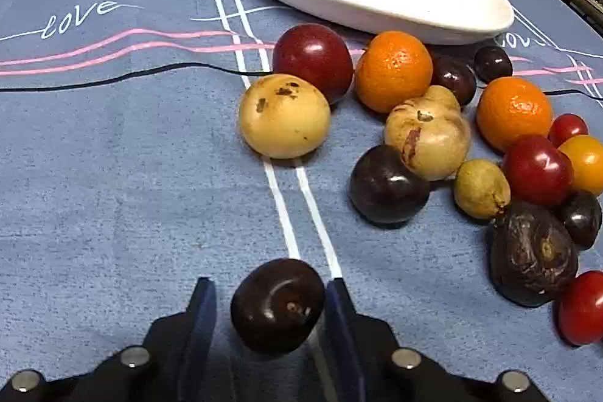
the pale yellow fruit near (284, 114) - width	4cm
depth at the pale yellow fruit near (284, 114)	14cm
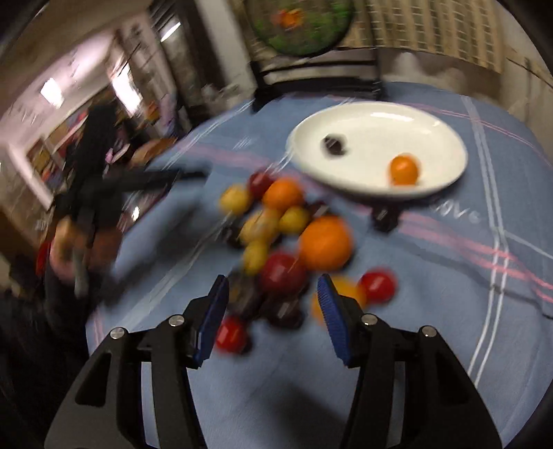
the red tomato near (283, 275) - width	4cm
depth at the red tomato near (283, 275)	16cm
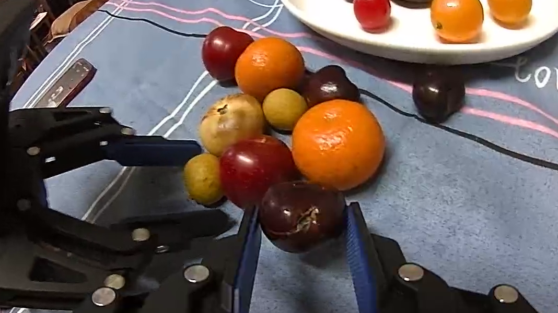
the smaller orange citrus near (270, 64) - width	4cm
depth at the smaller orange citrus near (270, 64)	19cm
